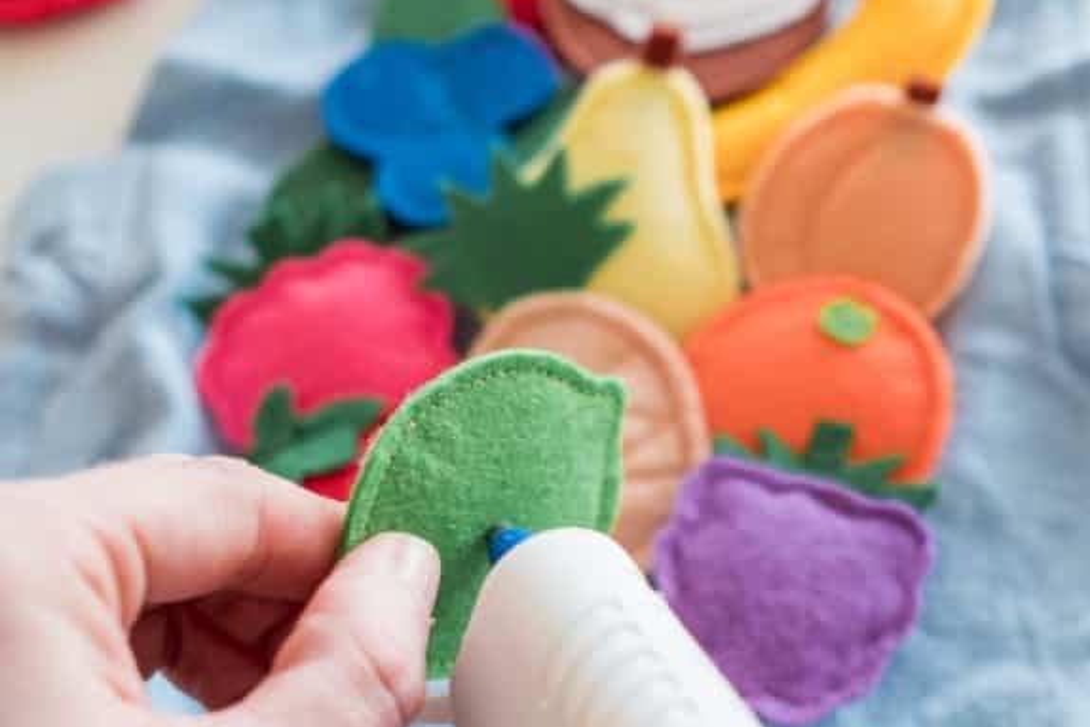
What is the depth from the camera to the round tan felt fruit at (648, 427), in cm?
43.2
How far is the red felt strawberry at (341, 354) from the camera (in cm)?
44.5
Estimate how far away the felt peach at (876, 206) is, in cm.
45.2
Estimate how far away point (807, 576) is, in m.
0.414
